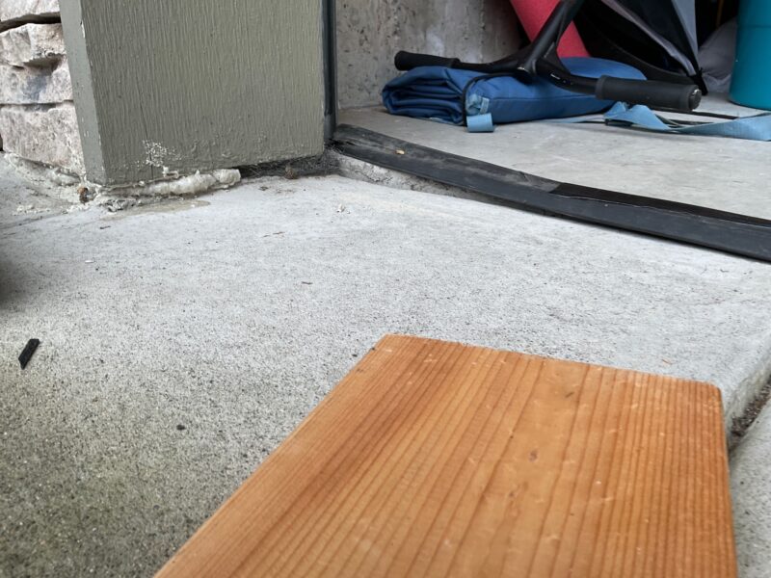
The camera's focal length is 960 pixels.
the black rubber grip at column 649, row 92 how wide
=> 0.03 m.
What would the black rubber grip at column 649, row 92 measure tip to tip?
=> 0.13 m.
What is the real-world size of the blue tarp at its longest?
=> 0.35 m.
